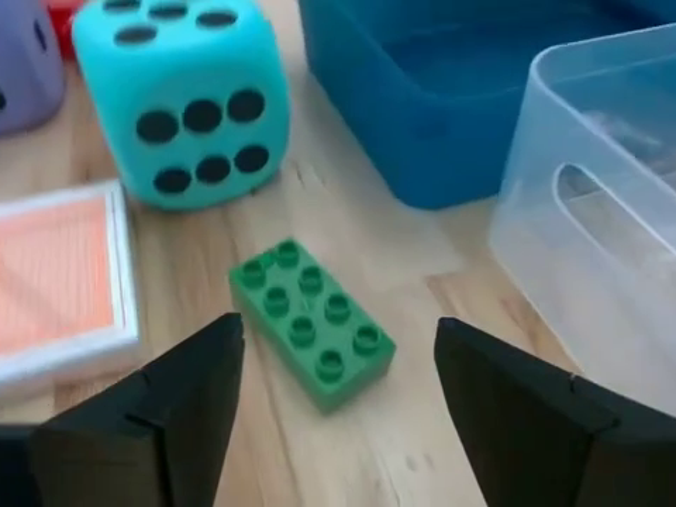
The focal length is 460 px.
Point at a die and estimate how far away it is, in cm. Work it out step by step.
Position in the image: (179, 61)
Edges: (98, 117), (282, 68)
Span in pixels = √((282 − 98)² + (117 − 68)²) = 190 px
Actual span ≈ 7.7 cm
Distance from the camera = focal length × actual span / span in pixels = 460 × 7.7 / 190 = 18.6 cm
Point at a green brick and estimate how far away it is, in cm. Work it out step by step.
Position in the image: (333, 344)
Edges: (259, 255), (365, 386)
Span in pixels = √((365 − 259)² + (386 − 255)²) = 169 px
Actual span ≈ 6.4 cm
Distance from the camera = focal length × actual span / span in pixels = 460 × 6.4 / 169 = 17.4 cm
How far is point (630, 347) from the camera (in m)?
0.176
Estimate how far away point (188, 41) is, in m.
0.178
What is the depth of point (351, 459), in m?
0.156
